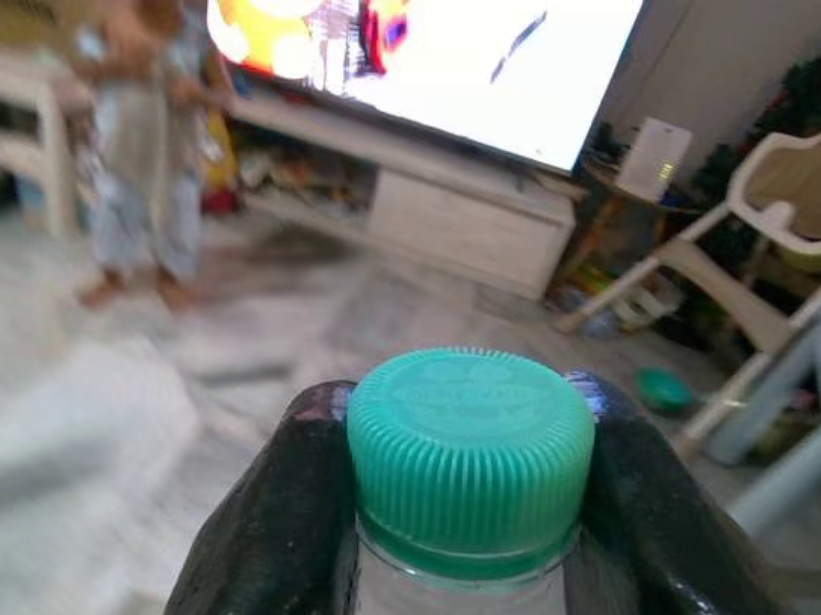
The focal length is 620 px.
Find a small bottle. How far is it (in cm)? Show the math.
Pixel: (472, 438)
Opposite edges: (362, 536), (572, 538)
Apparent size = sqrt((572 - 362)**2 + (538 - 536)**2) = 210 px
Real size ~ 2.5 cm
Depth = focal length * real size / apparent size = 620 * 2.5 / 210 = 7.4 cm
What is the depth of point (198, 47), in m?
1.087
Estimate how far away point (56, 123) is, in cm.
134.0
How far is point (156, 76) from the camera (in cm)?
106.6
